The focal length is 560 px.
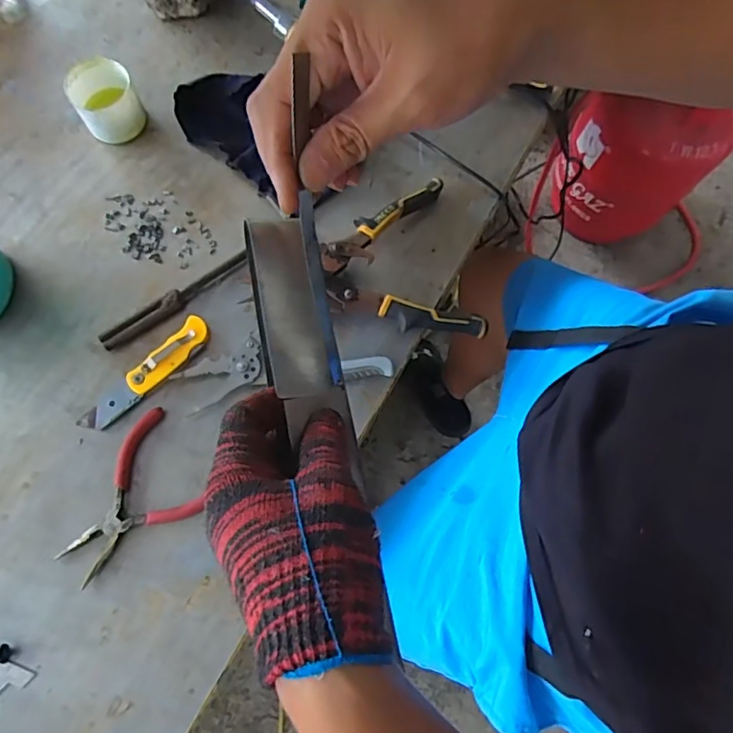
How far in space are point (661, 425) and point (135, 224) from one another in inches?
20.43

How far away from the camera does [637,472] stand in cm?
36.7

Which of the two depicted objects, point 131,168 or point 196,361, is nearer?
point 196,361

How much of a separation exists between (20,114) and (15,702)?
23.00 inches

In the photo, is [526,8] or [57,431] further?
[57,431]

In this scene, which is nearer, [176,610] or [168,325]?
[176,610]

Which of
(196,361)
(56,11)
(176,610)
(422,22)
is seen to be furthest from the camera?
(56,11)

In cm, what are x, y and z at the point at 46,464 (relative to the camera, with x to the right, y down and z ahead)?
(-29.3, 9.0, 50.8)

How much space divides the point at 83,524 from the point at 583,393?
1.460 feet

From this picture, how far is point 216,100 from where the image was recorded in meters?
0.609

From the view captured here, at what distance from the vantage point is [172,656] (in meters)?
0.468

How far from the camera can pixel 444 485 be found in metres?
0.537

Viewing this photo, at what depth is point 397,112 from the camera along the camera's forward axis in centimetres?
24.6

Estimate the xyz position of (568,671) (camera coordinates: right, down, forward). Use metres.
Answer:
(0.146, 0.221, 0.402)

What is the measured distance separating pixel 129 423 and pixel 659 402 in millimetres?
444

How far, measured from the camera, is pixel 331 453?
0.276m

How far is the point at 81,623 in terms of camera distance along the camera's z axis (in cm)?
47.0

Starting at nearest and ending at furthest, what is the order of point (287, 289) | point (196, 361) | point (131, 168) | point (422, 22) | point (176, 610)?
point (422, 22) → point (287, 289) → point (176, 610) → point (196, 361) → point (131, 168)

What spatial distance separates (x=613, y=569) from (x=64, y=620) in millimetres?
438

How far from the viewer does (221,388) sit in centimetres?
52.3

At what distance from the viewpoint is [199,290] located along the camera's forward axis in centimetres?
56.1

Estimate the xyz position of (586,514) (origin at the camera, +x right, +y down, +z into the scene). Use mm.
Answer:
(158, 107, 401)

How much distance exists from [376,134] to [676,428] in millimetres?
257
